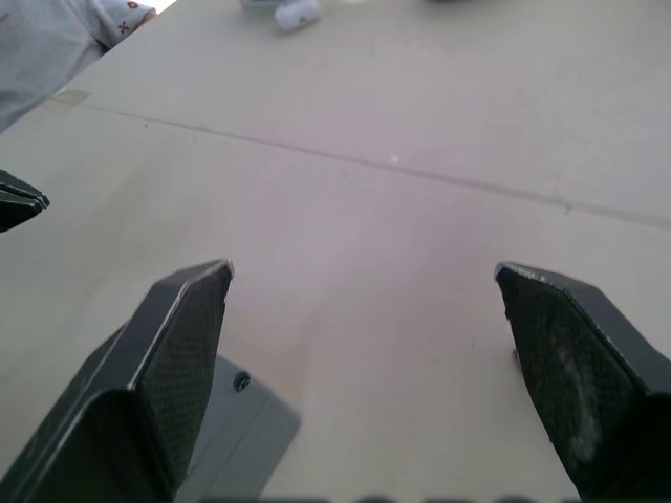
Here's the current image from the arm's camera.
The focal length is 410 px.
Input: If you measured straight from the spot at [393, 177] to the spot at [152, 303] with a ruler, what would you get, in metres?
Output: 0.236 m
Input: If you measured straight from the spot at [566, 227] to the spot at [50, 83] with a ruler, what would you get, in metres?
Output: 0.851 m
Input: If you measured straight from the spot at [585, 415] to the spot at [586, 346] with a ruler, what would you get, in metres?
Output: 0.011 m
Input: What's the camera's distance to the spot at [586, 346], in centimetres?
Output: 6.6 cm
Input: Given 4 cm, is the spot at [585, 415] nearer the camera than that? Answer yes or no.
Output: no
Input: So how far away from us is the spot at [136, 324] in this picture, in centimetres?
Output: 6.5 cm
